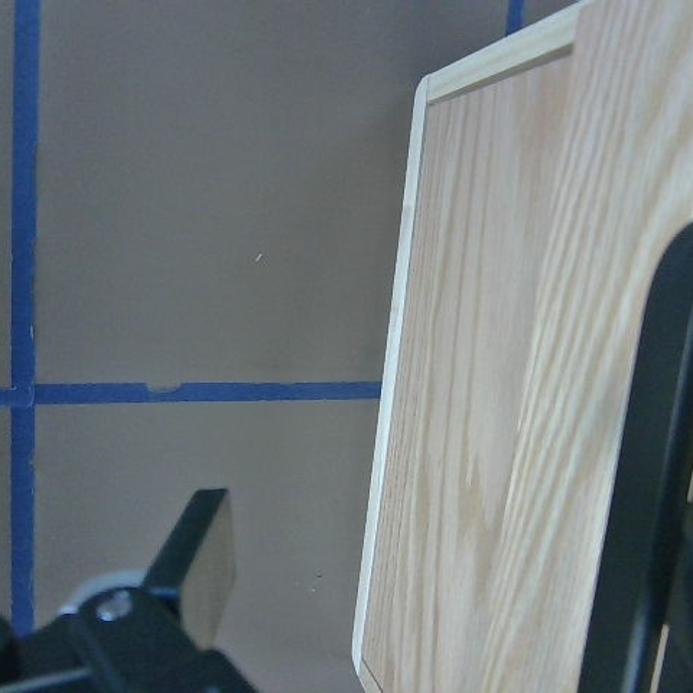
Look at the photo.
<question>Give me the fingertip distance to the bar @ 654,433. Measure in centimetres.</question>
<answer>5.6 cm.</answer>
